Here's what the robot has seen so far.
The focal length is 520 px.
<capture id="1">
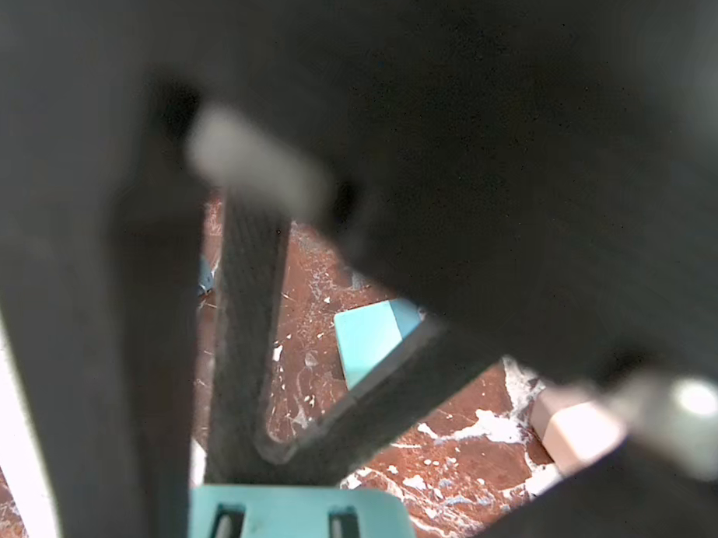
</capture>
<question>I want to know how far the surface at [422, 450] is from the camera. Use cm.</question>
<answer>25.6 centimetres</answer>
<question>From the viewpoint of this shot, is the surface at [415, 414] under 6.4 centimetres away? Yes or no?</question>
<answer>no</answer>
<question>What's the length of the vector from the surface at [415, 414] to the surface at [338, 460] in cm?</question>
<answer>1.6 centimetres</answer>
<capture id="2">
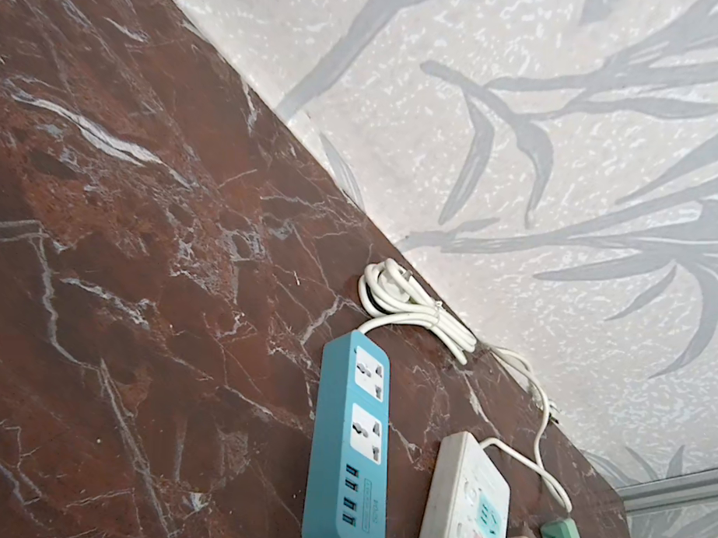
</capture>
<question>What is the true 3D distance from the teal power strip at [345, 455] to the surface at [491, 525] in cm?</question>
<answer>19.1 centimetres</answer>
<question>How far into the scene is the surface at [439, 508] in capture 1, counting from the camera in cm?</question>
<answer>23.5 centimetres</answer>
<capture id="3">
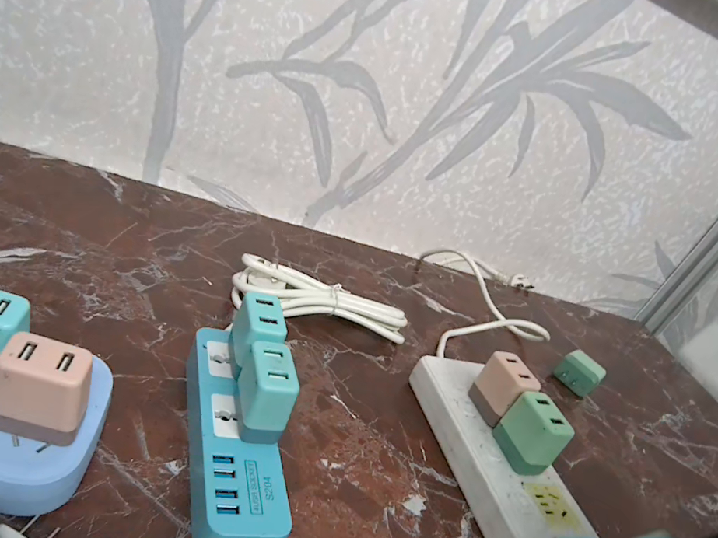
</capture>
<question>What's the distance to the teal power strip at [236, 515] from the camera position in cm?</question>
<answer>26.7 centimetres</answer>
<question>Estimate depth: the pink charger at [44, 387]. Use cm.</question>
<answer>23.1 centimetres</answer>
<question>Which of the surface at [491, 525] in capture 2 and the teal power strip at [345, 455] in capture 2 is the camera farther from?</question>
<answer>the surface at [491, 525] in capture 2</answer>
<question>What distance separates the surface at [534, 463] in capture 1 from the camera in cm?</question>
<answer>25.1 centimetres</answer>
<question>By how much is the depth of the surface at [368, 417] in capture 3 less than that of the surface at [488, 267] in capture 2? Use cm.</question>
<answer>24.6 centimetres</answer>
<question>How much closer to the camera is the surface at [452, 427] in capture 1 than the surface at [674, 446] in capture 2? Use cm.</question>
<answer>57.3 centimetres</answer>
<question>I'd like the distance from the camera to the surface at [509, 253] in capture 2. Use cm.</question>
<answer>65.7 centimetres</answer>
